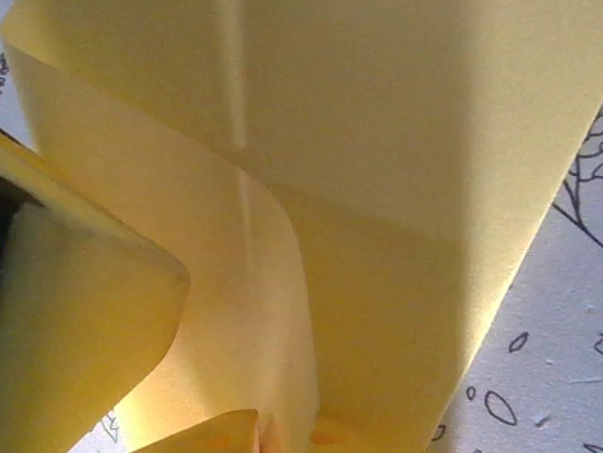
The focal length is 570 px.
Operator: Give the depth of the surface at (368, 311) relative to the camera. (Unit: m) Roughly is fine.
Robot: about 0.09 metres
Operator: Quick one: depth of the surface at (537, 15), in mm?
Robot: about 74 millimetres
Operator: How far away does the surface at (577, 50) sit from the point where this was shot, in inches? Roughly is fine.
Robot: about 3 inches
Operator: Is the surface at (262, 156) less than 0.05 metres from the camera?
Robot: no
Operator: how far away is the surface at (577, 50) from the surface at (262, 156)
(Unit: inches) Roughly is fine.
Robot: about 2 inches
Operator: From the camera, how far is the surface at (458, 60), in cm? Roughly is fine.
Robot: about 8 centimetres
